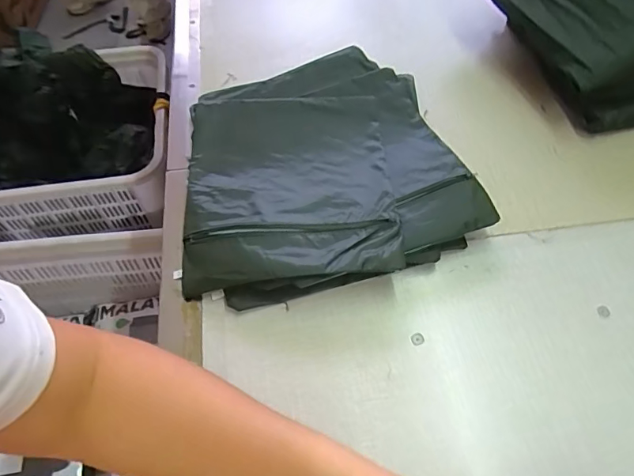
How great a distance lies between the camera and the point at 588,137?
683 millimetres

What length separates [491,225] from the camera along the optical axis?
57.4 cm

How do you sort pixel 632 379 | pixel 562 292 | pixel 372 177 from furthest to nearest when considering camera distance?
pixel 372 177, pixel 562 292, pixel 632 379

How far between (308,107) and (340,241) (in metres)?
0.258

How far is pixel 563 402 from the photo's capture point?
0.481 meters

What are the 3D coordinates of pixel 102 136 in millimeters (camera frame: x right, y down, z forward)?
(-677, -320, 1455)

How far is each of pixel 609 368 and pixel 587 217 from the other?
204 millimetres

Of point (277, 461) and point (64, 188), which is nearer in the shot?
point (277, 461)

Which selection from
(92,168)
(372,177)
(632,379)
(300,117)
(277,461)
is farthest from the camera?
(92,168)

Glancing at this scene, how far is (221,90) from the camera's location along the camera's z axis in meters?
0.723

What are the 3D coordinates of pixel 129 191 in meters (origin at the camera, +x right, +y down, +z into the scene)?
(-0.498, -0.123, 1.225)

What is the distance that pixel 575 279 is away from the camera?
0.550 metres

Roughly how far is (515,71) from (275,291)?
56.7 cm

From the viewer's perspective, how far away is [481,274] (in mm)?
556

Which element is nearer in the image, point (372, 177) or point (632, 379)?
point (632, 379)

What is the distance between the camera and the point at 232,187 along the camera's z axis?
0.607 meters

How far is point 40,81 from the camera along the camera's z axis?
1.390 m

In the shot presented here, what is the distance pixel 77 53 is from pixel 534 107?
1.335m

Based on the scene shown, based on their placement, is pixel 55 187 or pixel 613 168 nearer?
pixel 613 168

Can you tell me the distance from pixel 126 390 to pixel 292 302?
26.7 cm

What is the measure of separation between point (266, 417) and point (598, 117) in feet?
2.145

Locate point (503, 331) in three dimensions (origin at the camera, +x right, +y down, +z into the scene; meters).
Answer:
(0.210, 0.106, 0.522)

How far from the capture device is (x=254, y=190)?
23.66 inches
